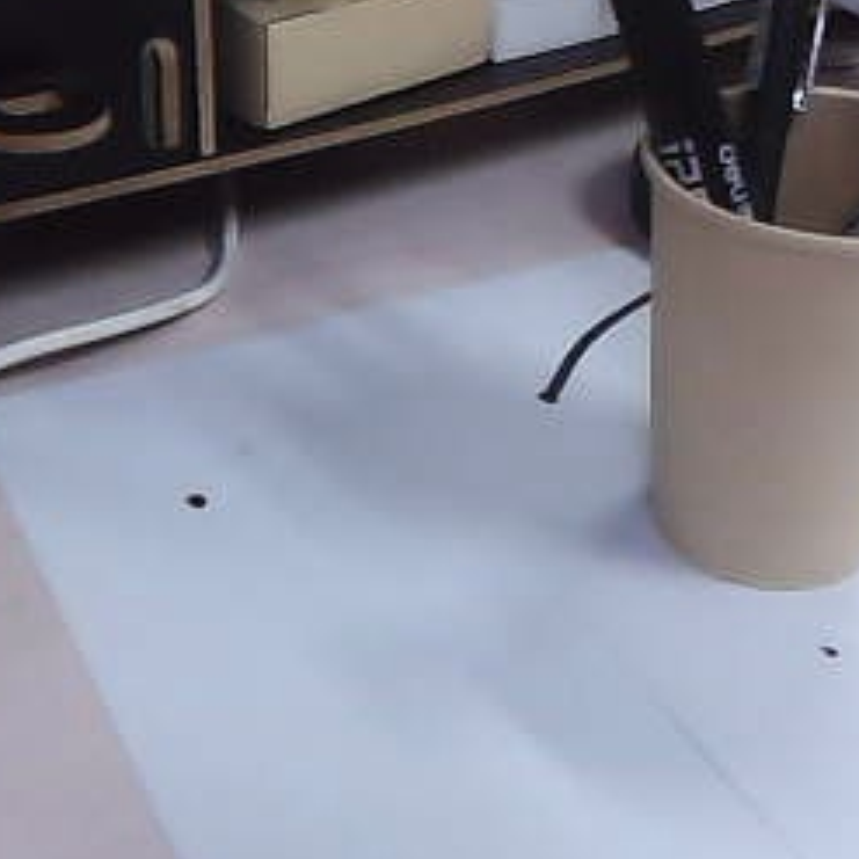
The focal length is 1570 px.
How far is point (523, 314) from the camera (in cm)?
44.7
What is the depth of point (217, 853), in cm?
28.1
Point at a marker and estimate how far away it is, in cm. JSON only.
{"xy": [686, 133], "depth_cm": 31.9}
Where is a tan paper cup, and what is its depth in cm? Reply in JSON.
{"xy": [794, 328], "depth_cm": 31.1}
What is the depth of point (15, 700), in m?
0.310
